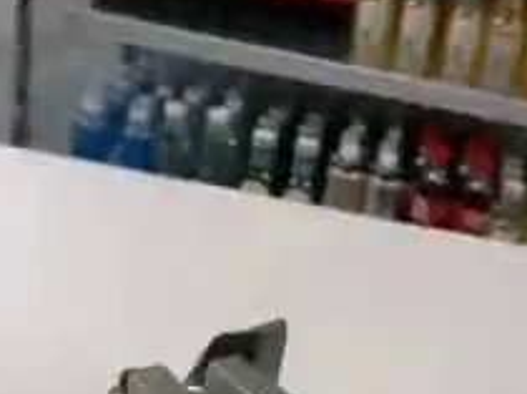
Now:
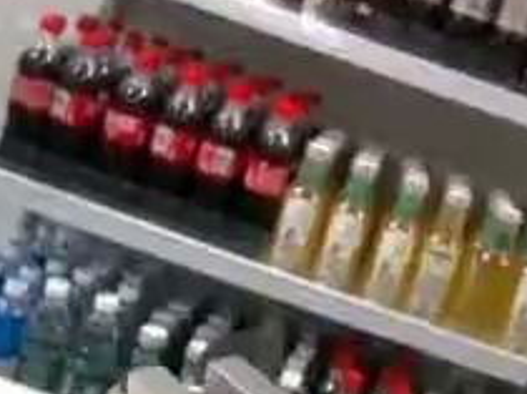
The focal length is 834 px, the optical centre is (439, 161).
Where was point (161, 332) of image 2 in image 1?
[269, 134]
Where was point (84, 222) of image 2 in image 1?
[187, 49]
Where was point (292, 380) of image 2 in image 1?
[387, 160]
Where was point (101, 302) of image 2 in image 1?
[213, 115]
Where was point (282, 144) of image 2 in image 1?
out of view
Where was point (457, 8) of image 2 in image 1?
out of view
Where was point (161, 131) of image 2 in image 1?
out of view
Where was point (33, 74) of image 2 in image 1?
out of view
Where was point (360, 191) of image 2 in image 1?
out of view
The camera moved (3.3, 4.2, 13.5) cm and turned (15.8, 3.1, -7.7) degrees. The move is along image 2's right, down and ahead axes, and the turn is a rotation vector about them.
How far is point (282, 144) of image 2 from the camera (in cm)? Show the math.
In image 1: out of view, so can't triangulate
Estimated depth ~ 122.8 cm
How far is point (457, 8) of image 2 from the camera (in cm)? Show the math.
In image 1: out of view, so can't triangulate
Estimated depth ~ 123.3 cm
